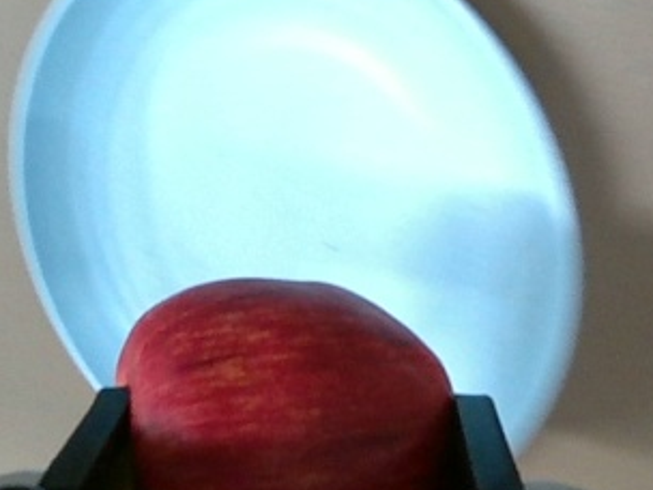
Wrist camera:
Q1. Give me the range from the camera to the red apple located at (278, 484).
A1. About 5.2 inches from the camera.

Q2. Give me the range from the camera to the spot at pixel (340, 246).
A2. About 10.8 inches from the camera.

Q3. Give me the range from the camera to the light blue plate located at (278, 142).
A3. About 10.7 inches from the camera.

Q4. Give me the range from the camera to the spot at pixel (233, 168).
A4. About 11.2 inches from the camera.

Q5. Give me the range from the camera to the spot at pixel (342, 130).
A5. About 10.3 inches from the camera.

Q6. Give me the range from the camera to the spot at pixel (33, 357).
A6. About 14.7 inches from the camera.

